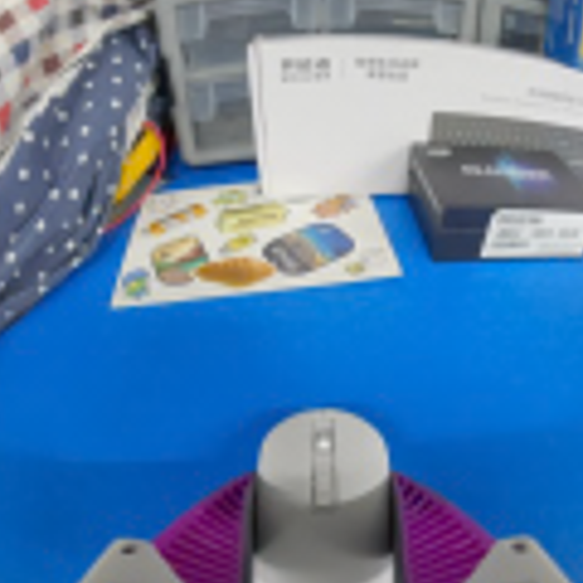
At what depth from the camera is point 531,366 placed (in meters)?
0.230

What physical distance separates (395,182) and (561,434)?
0.802 feet

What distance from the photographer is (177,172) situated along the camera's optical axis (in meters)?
0.421

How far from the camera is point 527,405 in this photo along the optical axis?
211 mm

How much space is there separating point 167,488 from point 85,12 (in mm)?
408

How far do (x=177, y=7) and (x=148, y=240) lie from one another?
0.678 ft

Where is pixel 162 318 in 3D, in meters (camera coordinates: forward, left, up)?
(0.278, 0.087, -0.017)

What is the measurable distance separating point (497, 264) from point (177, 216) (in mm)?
269

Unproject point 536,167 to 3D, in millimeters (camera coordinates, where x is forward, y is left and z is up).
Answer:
(301, -202, 107)

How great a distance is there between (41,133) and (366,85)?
24.8 centimetres

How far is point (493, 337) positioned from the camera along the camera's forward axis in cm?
24.8

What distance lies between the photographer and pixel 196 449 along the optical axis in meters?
0.210

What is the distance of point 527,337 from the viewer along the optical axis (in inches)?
9.66

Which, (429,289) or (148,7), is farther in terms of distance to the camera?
(148,7)

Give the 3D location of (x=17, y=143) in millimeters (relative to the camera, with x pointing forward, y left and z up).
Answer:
(249, 203, 111)

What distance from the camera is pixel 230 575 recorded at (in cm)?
8.7

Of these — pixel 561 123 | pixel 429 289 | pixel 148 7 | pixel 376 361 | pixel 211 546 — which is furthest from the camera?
pixel 148 7

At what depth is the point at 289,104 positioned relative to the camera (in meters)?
0.304

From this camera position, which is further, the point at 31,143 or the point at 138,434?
the point at 31,143

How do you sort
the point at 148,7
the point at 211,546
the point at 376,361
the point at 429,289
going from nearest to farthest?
1. the point at 211,546
2. the point at 376,361
3. the point at 429,289
4. the point at 148,7

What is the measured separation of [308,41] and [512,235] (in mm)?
207

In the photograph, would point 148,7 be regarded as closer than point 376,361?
No

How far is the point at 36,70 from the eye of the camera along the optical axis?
271 millimetres
